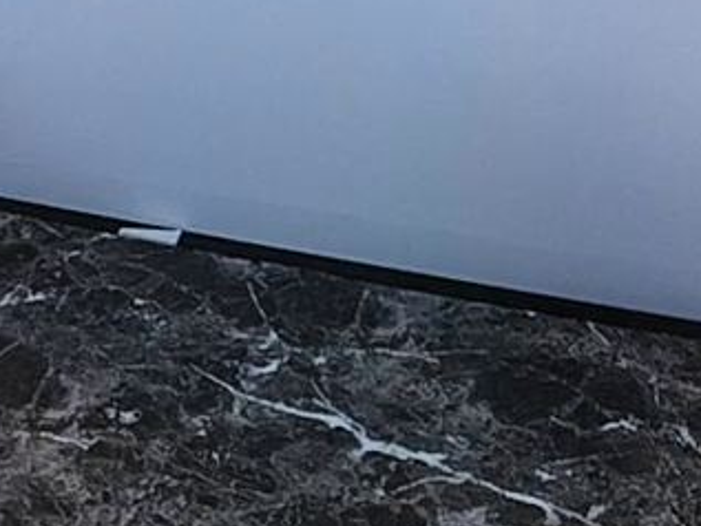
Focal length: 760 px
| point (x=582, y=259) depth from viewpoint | 57 cm |
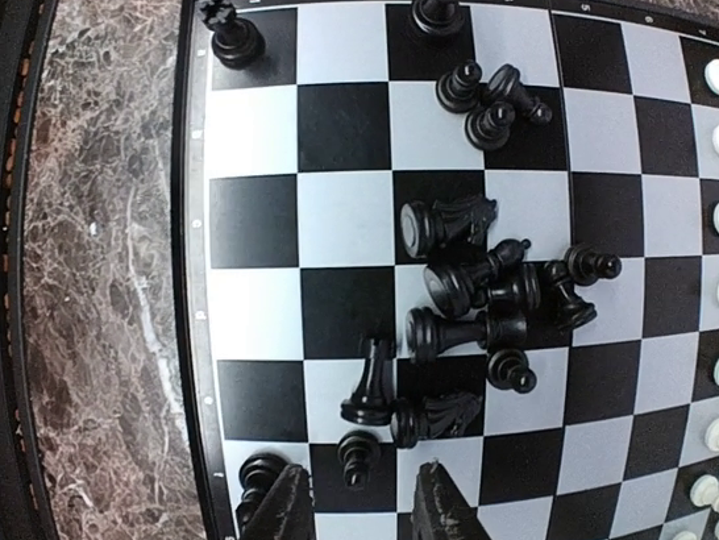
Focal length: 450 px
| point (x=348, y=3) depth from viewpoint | 14 cm |
